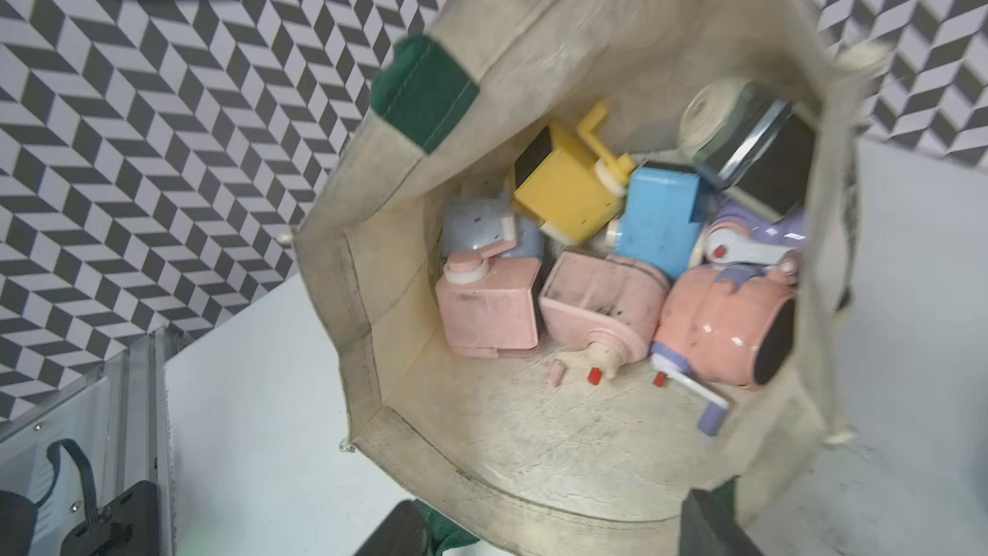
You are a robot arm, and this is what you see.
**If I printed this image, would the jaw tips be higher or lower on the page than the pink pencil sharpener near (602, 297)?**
lower

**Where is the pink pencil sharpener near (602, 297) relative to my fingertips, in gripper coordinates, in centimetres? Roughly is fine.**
right by 6 centimetres, down by 5 centimetres and forward by 19 centimetres

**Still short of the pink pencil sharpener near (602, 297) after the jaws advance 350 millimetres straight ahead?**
no

